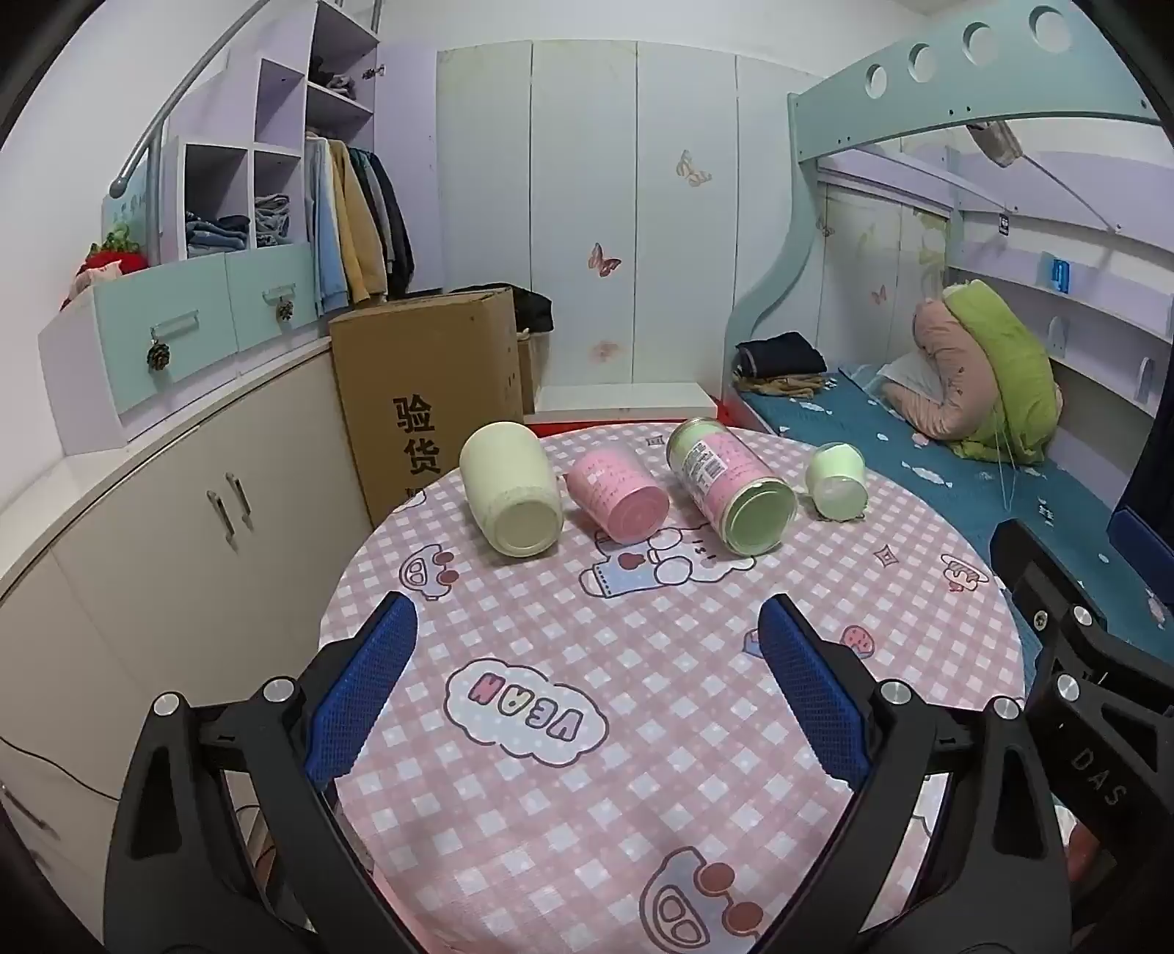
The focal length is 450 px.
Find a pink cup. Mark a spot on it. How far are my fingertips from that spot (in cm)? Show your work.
Where the fingertips would meet: pixel (587, 590), depth ≈ 13.1 cm
Pink cup: pixel (620, 496), depth ≈ 33.1 cm
Ahead = object depth - fingertip depth = 33.1 - 13.1 = 20.0 cm
Right of the fingertips ≈ 2.4 cm
Down from the fingertips ≈ -1.8 cm
Distance = sqrt(ahead^2 + right^2 + down^2) = sqrt(20.0^2 + 2.4^2 + (-1.8)^2) = 20.2 cm
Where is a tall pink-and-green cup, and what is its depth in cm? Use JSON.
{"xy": [730, 483], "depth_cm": 32.1}
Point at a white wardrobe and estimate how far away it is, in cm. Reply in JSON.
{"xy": [624, 219], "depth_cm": 146.6}
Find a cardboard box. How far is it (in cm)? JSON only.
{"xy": [434, 395], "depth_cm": 104.6}
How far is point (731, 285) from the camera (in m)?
1.577
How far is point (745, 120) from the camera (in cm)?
125.4
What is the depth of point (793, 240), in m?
1.458
